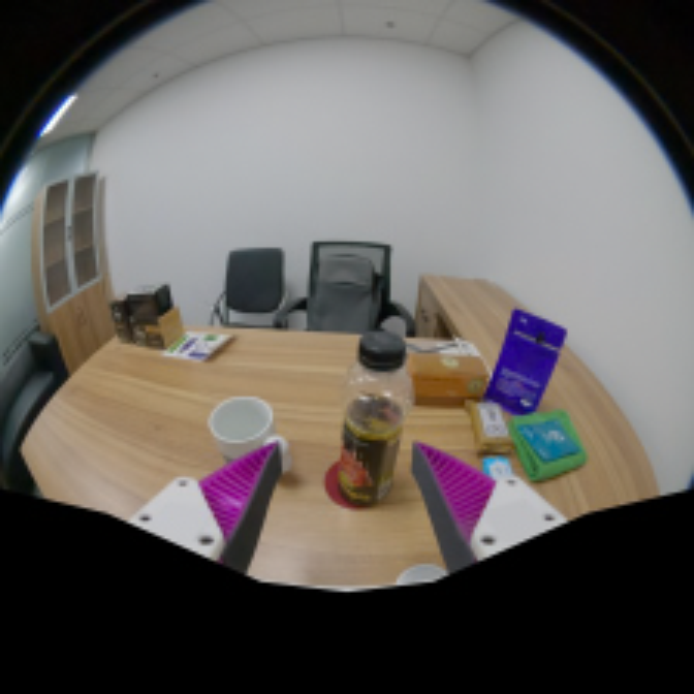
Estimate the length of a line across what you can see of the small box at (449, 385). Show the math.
Physical span: about 9.5 cm
Opposite edges: (449, 354), (449, 404)
Span in the image = 404 - 354 = 50 px
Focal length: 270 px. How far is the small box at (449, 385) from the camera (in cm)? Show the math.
Distance = focal length * physical span / span in the image = 270 * 9.5 / 50 = 51.3 cm
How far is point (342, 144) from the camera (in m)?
1.337
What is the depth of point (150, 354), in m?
0.604
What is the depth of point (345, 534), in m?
0.277
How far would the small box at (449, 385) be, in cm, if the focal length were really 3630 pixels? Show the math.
Distance = focal length * physical span / span in the image = 3630 * 9.5 / 50 = 689.7 cm
